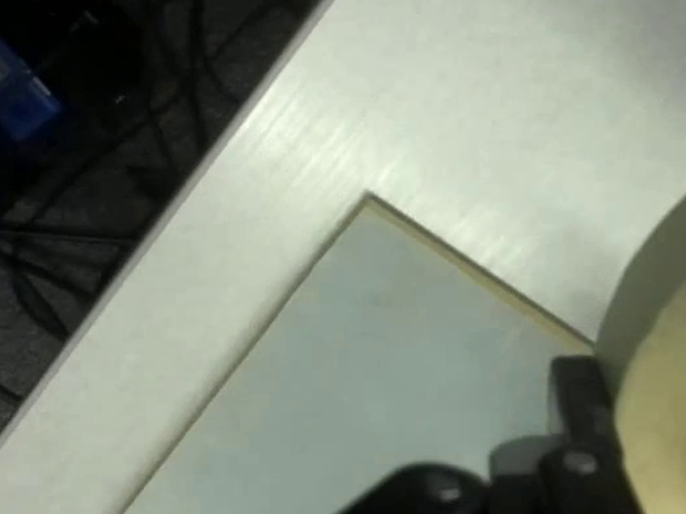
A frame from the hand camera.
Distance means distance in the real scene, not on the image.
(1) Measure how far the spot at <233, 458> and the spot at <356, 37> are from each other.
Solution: My estimate is 164 millimetres.
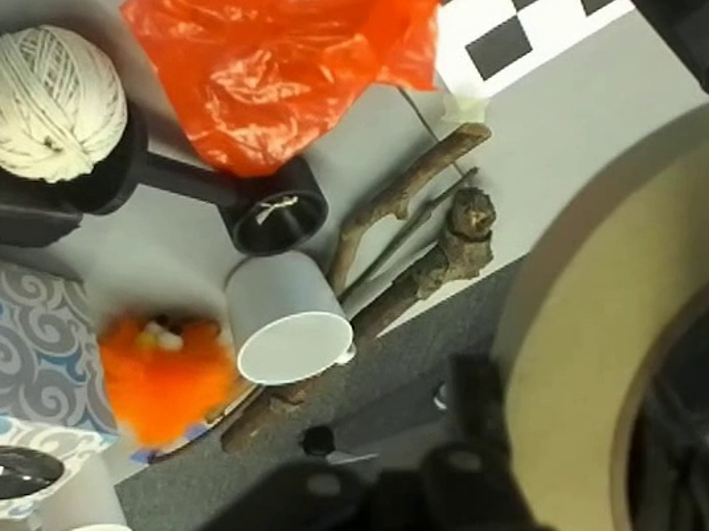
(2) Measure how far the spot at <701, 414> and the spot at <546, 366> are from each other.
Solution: My estimate is 3172 millimetres.
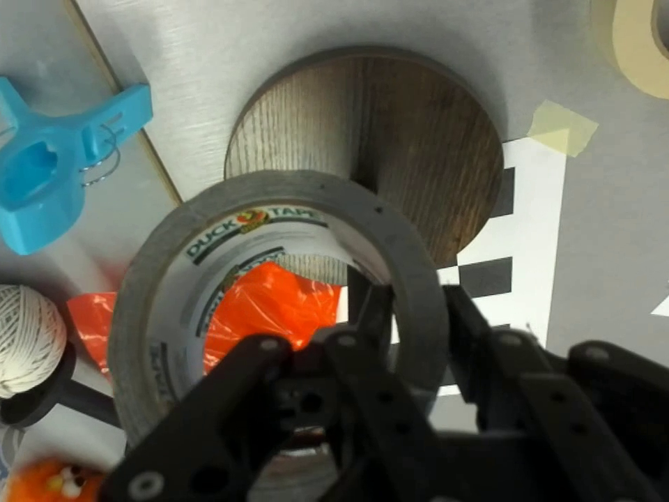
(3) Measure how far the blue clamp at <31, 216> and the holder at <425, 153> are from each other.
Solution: My estimate is 211 millimetres.
